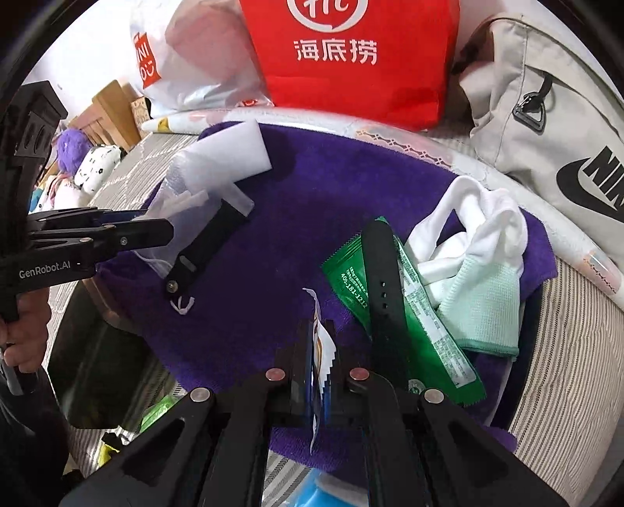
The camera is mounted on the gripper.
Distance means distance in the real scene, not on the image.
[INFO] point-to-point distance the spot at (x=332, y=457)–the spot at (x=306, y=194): 18.8 cm
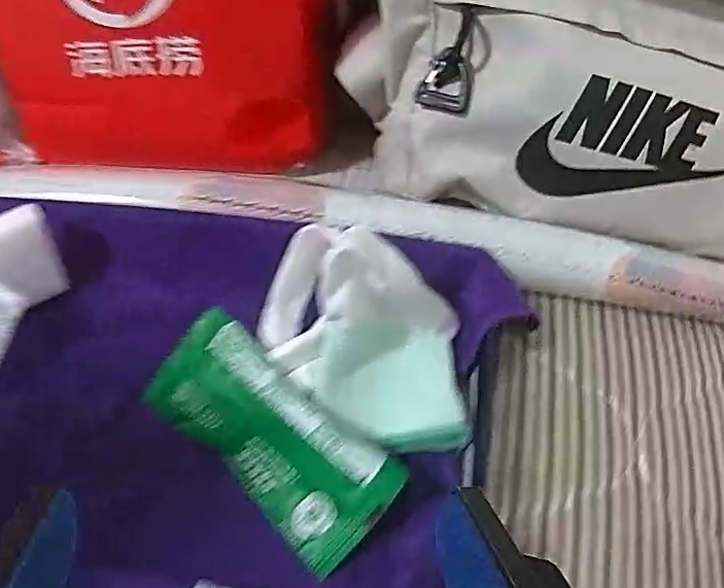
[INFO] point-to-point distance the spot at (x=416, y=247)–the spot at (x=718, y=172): 18.5 cm
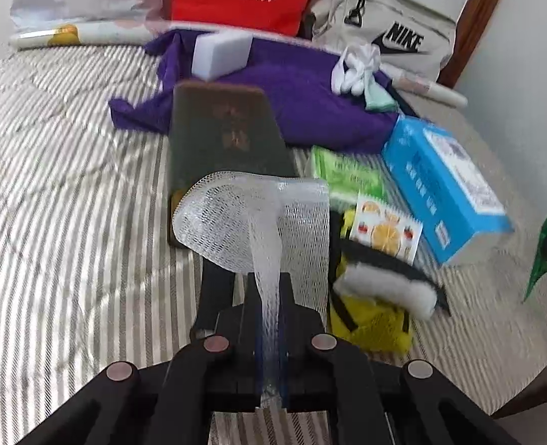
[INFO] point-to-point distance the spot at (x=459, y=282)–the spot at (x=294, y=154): 20.9 cm
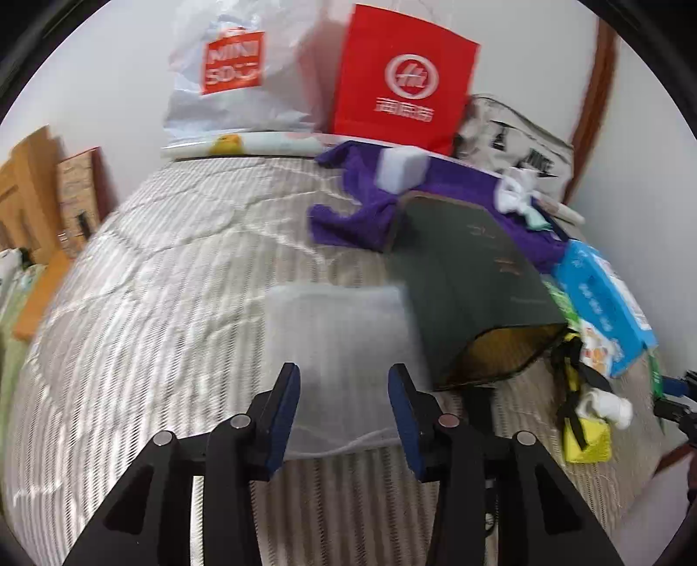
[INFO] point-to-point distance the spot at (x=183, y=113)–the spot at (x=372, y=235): 34.5 cm
